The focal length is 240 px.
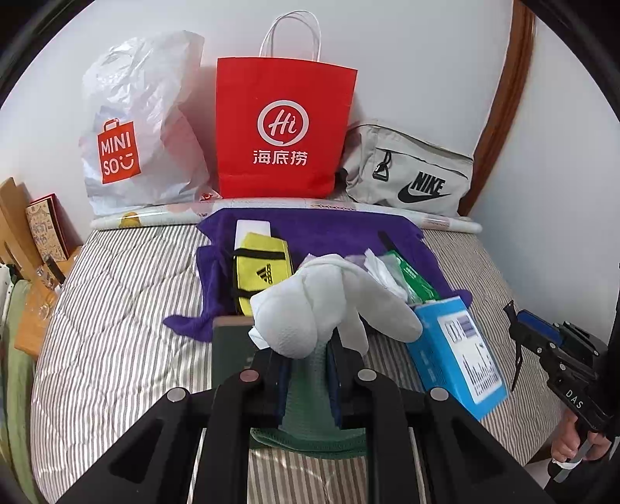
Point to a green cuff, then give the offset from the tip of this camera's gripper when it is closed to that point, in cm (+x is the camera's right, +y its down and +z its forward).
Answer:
[309, 394], offset (0.1, 2.5, -2.9)

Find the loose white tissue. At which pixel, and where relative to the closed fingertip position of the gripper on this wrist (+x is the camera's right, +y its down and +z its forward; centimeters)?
(382, 271), offset (10.9, -3.0, 19.9)

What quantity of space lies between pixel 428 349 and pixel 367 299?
0.163m

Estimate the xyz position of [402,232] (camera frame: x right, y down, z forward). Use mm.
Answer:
(176, -65, 409)

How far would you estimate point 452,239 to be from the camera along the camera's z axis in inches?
19.08

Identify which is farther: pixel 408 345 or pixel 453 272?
pixel 453 272

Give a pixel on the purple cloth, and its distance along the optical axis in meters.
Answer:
(329, 229), 0.399 meters

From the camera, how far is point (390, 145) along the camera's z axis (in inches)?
15.88

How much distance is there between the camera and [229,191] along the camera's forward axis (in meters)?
0.427

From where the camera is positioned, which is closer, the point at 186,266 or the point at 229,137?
the point at 186,266

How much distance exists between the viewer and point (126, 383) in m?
0.188

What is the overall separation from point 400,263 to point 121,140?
492 millimetres

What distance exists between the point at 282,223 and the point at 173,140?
9.01 inches

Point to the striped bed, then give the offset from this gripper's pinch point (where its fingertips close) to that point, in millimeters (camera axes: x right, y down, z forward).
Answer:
(116, 349), offset (-231, 64, 79)

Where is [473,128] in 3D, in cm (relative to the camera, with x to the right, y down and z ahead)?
(49.1, -41.3, 48.0)

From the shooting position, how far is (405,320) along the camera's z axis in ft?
0.477

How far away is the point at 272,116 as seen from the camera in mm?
330

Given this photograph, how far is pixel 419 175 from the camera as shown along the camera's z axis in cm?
42.3

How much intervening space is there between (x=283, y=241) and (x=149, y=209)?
0.253 m

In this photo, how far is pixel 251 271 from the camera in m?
0.264
